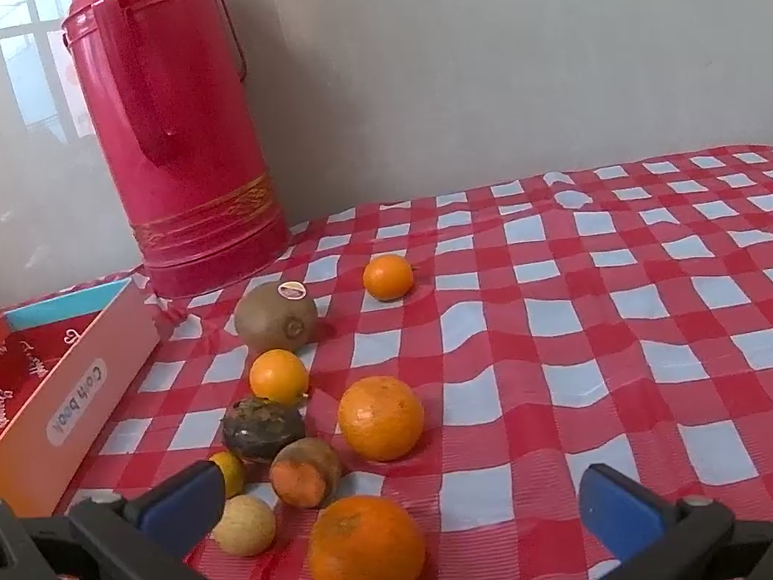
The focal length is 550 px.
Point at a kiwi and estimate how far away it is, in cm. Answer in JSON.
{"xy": [277, 314], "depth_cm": 34.3}
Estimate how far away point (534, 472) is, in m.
0.229
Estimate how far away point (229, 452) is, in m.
0.260
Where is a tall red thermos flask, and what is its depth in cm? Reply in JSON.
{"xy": [146, 23], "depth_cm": 36.0}
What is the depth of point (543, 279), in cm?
36.5
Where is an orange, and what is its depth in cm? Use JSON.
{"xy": [367, 550], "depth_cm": 17.8}
